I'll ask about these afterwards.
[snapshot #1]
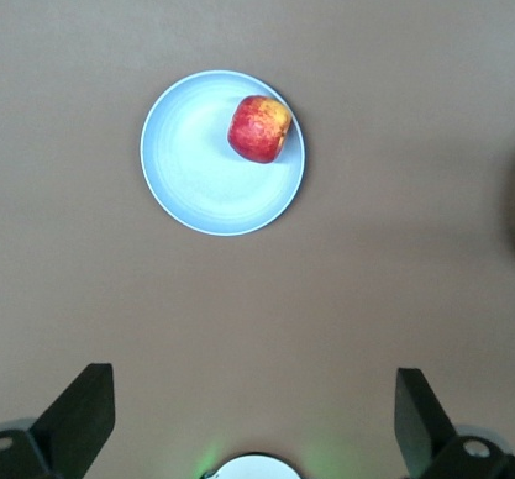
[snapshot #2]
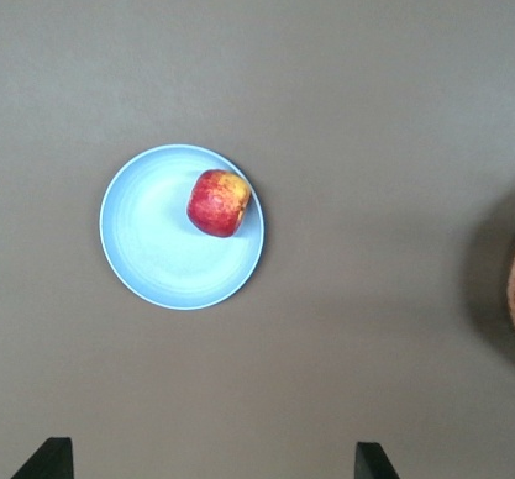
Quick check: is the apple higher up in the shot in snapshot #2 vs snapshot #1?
no
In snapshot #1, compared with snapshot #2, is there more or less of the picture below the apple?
more
